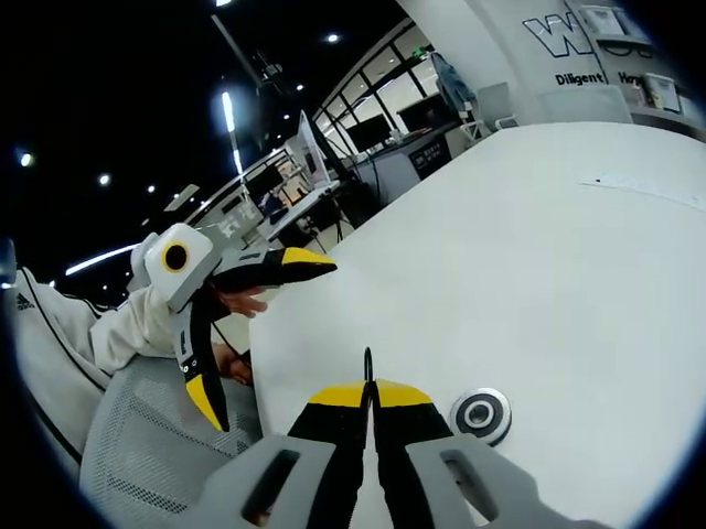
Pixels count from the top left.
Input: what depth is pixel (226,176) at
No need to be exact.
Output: It's about 464 cm away.
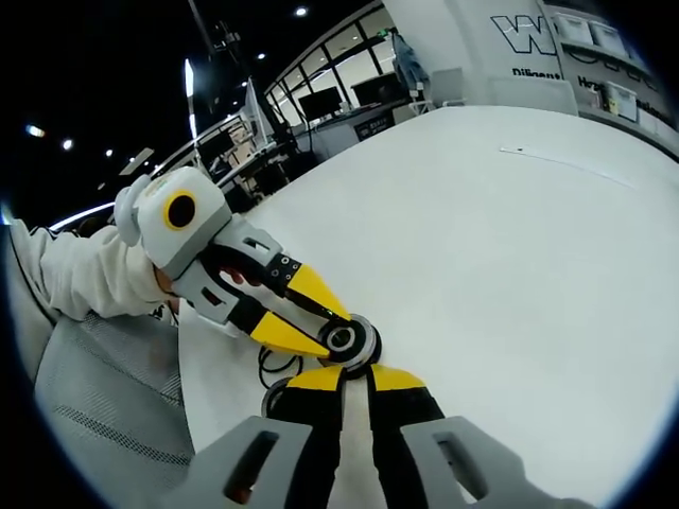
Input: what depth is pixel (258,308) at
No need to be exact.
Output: It's about 13 cm away.
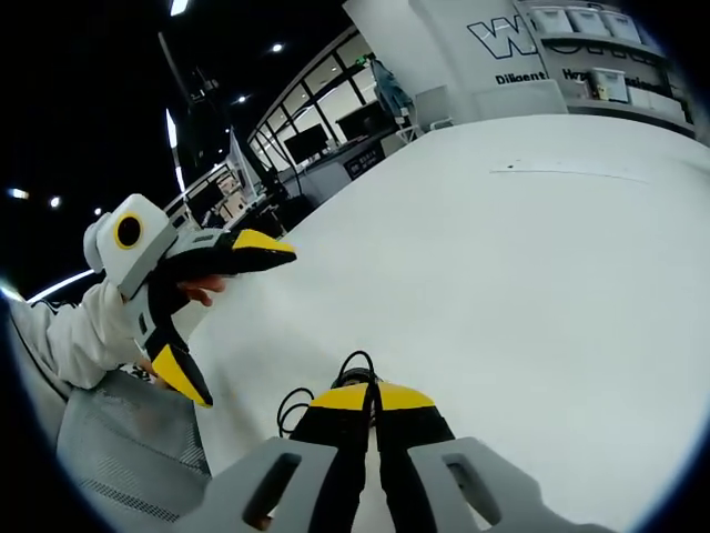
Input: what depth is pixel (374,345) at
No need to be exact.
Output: It's about 19 cm away.
